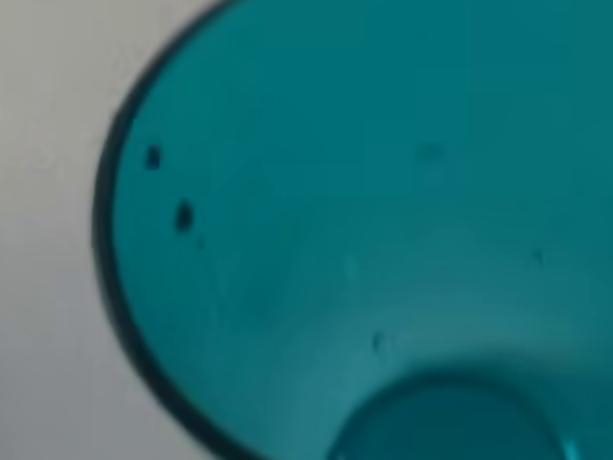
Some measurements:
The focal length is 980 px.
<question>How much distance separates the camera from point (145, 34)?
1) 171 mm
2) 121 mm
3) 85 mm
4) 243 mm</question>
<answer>4</answer>
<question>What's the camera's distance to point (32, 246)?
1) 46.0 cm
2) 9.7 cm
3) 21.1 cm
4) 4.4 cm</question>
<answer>3</answer>
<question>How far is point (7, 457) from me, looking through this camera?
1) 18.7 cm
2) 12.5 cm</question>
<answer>1</answer>
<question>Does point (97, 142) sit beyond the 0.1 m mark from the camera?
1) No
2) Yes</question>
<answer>2</answer>
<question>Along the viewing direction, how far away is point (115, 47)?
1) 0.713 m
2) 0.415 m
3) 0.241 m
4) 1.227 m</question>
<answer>3</answer>
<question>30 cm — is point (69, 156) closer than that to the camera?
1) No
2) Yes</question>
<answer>2</answer>
